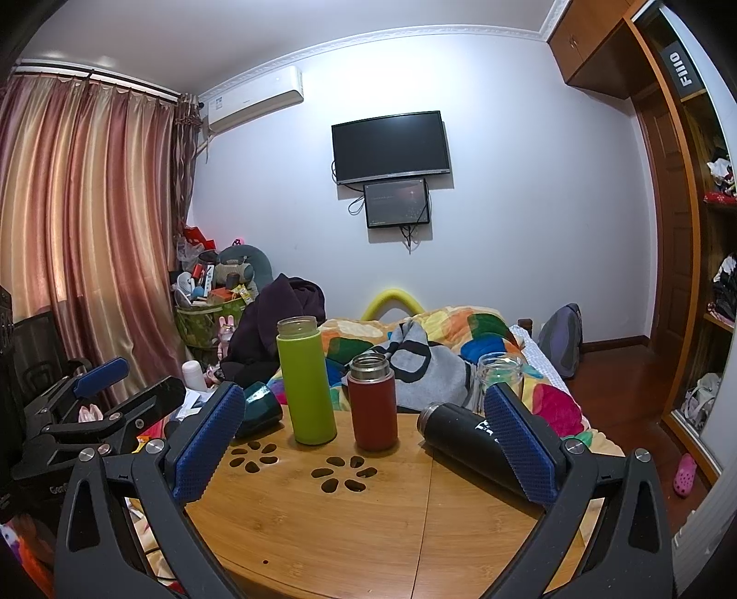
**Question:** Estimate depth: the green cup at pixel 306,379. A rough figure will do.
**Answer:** 36 centimetres

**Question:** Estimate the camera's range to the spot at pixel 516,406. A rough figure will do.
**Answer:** 9 centimetres

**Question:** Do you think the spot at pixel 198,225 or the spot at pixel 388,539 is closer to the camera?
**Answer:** the spot at pixel 388,539

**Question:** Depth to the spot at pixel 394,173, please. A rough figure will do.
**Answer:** 167 centimetres

